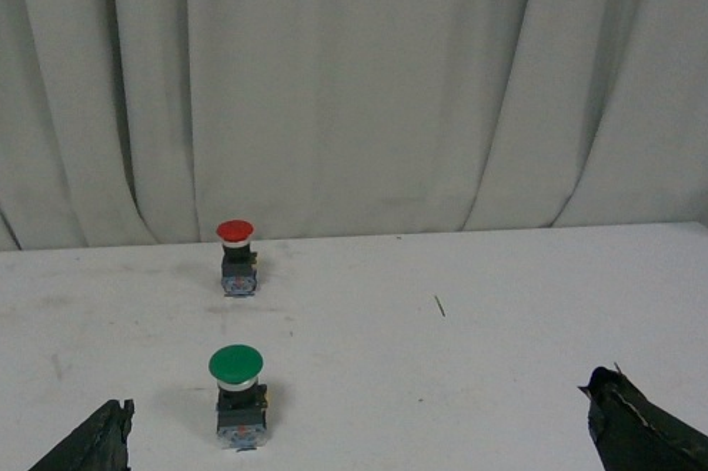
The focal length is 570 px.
The distance separating the green button from the fingertips is 301 mm.
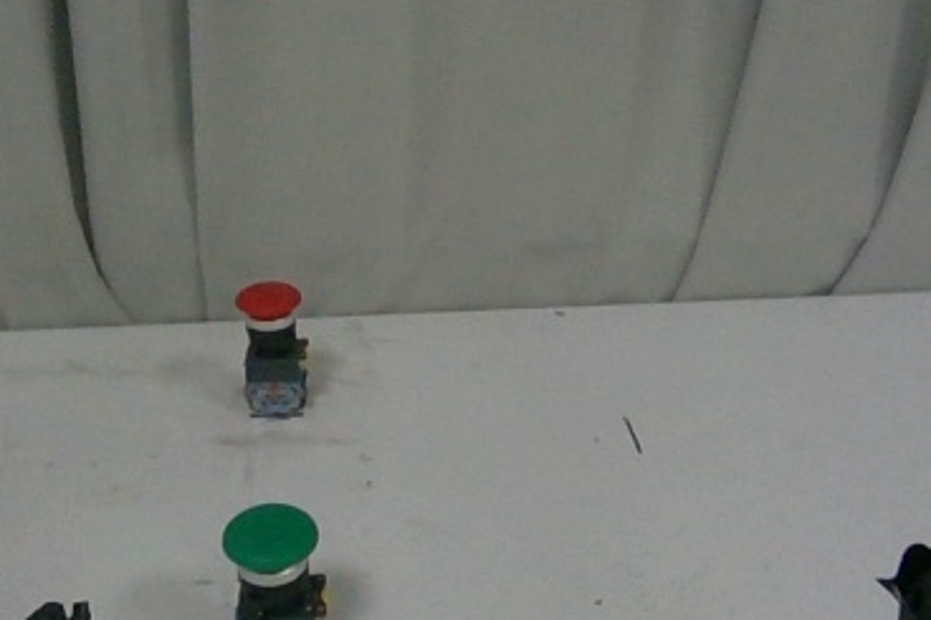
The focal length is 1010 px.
The distance separating the green button from the fingertips is 300 mm.
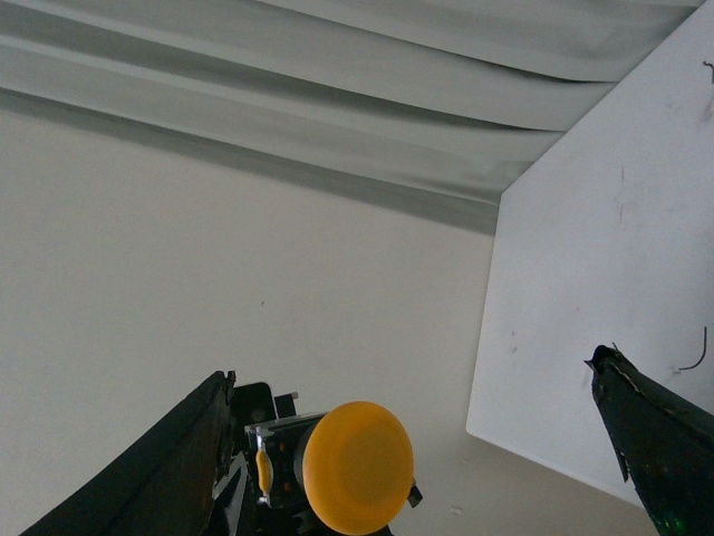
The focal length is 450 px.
The distance separating the yellow button at pixel (358, 462) from the fingertips is 41 mm.
